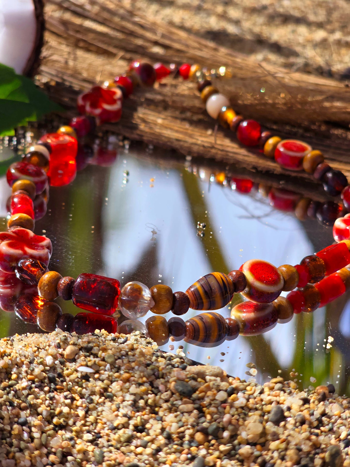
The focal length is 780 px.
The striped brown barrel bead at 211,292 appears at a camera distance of 228mm.
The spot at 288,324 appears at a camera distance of 233mm.
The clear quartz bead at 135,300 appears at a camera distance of 226mm.
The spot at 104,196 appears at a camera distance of 288mm.
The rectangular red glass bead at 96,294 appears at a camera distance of 223mm.
